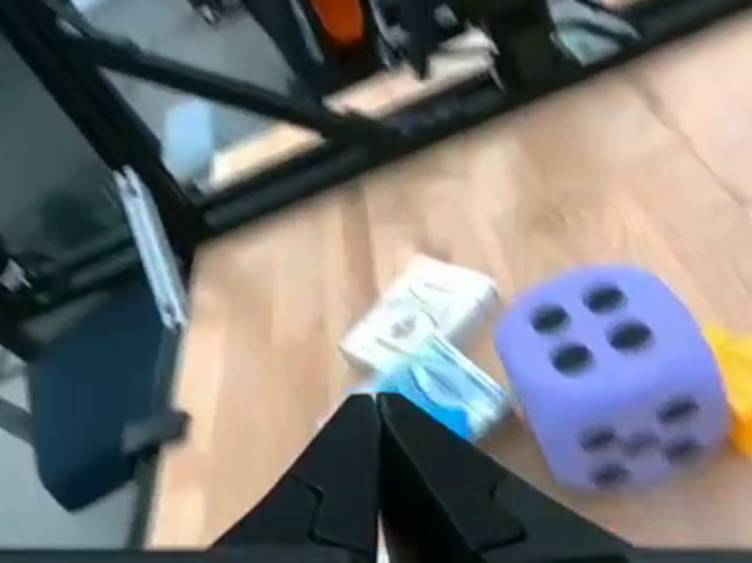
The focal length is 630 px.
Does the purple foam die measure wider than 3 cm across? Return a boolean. true
